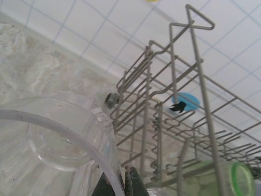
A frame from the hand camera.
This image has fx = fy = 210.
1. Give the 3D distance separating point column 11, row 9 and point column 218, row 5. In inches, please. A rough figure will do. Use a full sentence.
Point column 218, row 5 lies at a distance from point column 11, row 9 of about 17 inches.
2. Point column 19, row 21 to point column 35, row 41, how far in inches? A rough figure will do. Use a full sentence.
Between point column 19, row 21 and point column 35, row 41, the distance is 3 inches.
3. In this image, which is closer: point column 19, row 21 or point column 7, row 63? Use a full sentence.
Of the two, point column 19, row 21 and point column 7, row 63, the one nearest the camera is point column 7, row 63.
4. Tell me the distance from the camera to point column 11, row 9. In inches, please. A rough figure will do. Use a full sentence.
In camera coordinates, point column 11, row 9 has a depth of 18 inches.
